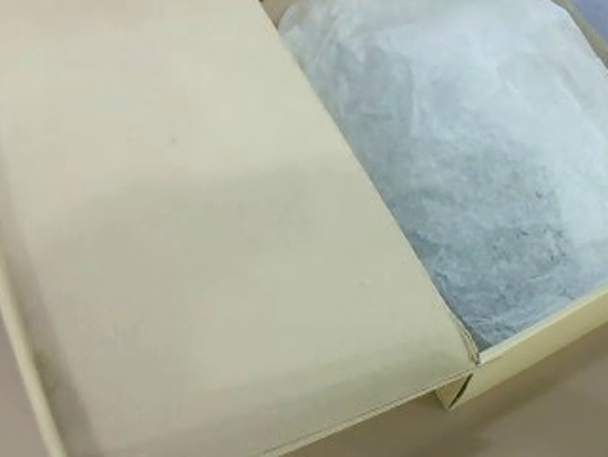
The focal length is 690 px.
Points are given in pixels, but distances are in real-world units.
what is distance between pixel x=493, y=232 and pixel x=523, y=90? 10.4 centimeters
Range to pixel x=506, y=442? 43.3 centimeters
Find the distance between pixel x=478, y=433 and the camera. 44.1 centimeters
